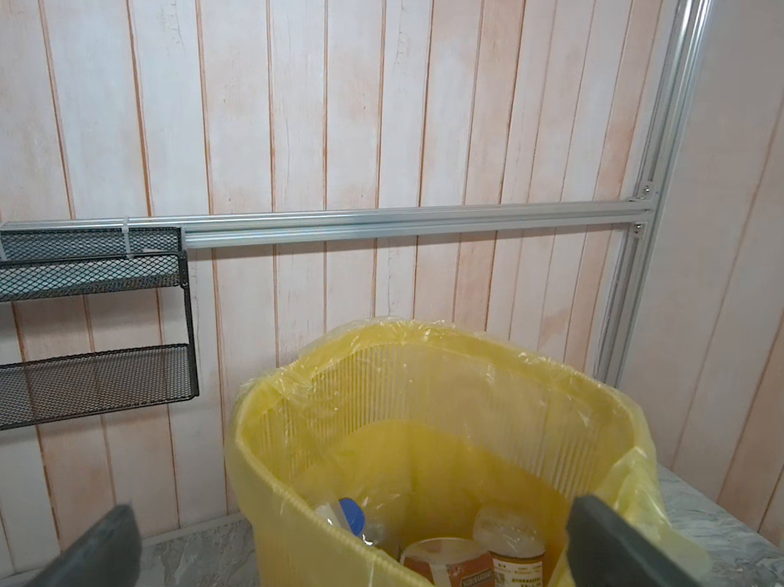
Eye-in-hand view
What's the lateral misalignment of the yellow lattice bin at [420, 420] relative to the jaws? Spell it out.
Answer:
seven centimetres right
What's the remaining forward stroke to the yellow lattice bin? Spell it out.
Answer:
twenty-seven centimetres
